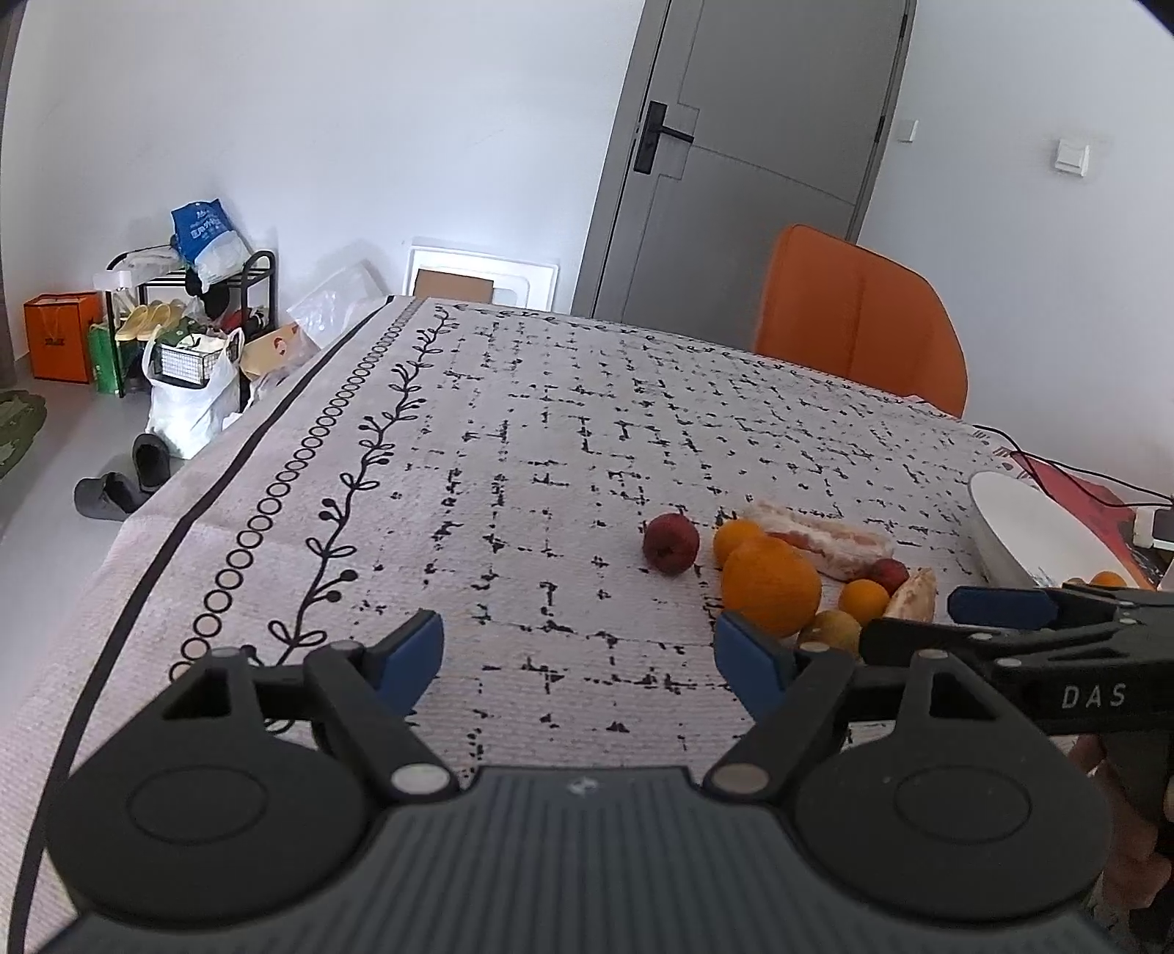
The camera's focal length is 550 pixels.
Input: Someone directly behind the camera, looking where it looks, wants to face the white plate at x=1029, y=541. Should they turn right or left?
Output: right
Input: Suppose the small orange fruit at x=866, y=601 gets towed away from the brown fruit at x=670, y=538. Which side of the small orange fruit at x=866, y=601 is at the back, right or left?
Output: left
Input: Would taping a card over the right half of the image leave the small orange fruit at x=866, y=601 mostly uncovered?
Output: no
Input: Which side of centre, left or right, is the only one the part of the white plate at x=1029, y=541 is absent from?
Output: left
